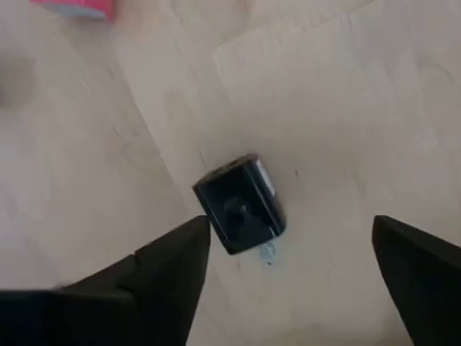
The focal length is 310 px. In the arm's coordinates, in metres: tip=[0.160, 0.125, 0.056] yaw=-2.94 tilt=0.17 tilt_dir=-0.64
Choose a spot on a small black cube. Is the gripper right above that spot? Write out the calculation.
Small black cube: at (240, 204)
Where the gripper would land: (294, 181)
Error right in the image ≈ -0.024 m
Error up in the image ≈ -0.004 m
Image right, in the arm's axes = (cos(yaw), sin(yaw)) = (cos(-2.94), sin(-2.94)) = (-0.980, -0.200)
Image up, in the arm's axes = (-sin(yaw), cos(yaw)) = (0.200, -0.980)
Move = error right · image right + error up · image up = -0.024 · (-0.980, -0.200) + (-0.004) · (0.200, -0.980) = (0.023, 0.009) m
Target = tip + move = (0.160, 0.125) + (0.023, 0.009) = (0.183, 0.134) m
Distance to move = √(0.023² + 0.009²) = 0.025 m
Lined up (within 0.02 m)? 0.025 ≥ 0.02, so no
